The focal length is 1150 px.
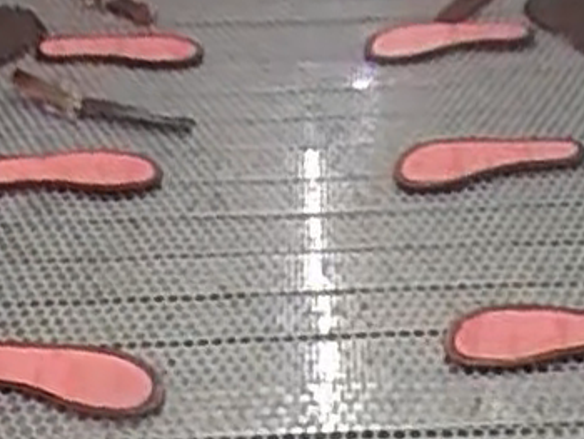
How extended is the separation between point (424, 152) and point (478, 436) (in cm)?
37.5

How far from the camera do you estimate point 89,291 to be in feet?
3.954

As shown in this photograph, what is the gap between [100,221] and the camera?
50.70 inches

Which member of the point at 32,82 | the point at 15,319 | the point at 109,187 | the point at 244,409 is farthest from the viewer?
the point at 32,82

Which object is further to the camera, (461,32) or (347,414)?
(461,32)

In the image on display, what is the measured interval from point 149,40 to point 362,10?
314 millimetres

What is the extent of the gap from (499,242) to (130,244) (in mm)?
397

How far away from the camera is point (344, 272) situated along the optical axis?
1205mm

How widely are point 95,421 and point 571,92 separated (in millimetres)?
675

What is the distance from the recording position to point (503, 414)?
3.381ft

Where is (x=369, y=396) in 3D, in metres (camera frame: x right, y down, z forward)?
(0.074, 0.167, 1.076)

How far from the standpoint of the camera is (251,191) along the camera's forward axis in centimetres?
132.7

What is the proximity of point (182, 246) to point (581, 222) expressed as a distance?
0.428 meters

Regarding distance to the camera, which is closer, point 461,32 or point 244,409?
point 244,409

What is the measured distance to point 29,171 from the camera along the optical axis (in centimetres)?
135.3

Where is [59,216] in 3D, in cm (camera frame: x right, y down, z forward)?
(-25.8, -0.3, 128.3)

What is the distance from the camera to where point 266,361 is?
1.112 metres

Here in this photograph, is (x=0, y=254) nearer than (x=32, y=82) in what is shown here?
Yes

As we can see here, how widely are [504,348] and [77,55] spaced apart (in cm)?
83.3

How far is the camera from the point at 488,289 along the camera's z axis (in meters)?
1.134

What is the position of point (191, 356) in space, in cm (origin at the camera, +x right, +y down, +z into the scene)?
(-9.9, 13.4, 111.8)

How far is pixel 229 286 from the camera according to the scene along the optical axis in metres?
1.198

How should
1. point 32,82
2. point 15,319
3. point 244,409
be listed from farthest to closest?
point 32,82 → point 15,319 → point 244,409
